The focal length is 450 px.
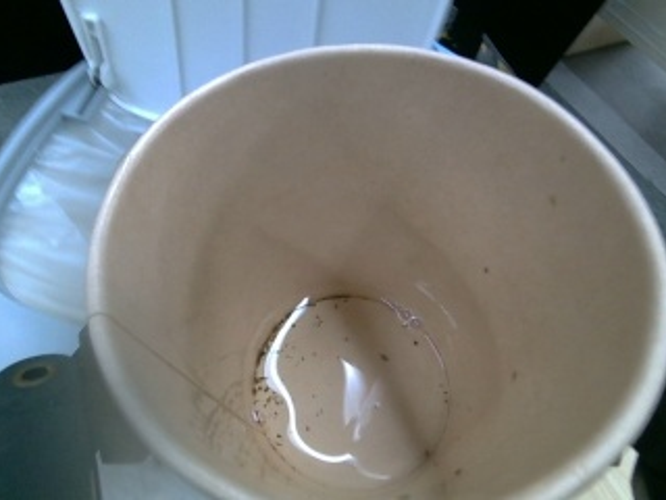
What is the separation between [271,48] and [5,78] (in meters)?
1.429

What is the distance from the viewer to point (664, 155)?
163.3 cm

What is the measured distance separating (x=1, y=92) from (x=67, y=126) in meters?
1.587

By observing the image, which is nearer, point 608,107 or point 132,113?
point 132,113

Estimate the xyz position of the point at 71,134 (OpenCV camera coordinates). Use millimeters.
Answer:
(-130, -58, 215)

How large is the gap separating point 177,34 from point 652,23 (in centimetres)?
204.0

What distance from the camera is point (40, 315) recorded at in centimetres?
14.9

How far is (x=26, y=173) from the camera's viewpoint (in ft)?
0.645

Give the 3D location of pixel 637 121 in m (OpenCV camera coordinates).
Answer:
(1.092, -0.461, 1.703)

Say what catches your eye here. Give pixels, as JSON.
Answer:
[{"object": "cup", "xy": [379, 240]}, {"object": "bin", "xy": [15, 282]}]

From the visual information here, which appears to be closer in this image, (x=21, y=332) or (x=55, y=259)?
(x=21, y=332)

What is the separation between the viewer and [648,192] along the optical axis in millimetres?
1504

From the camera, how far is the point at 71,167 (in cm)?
21.9

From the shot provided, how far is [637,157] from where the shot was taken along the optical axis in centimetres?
161.0

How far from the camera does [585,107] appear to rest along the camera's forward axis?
1.709m

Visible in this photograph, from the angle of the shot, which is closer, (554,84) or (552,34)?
(552,34)

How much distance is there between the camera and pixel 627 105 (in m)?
1.738
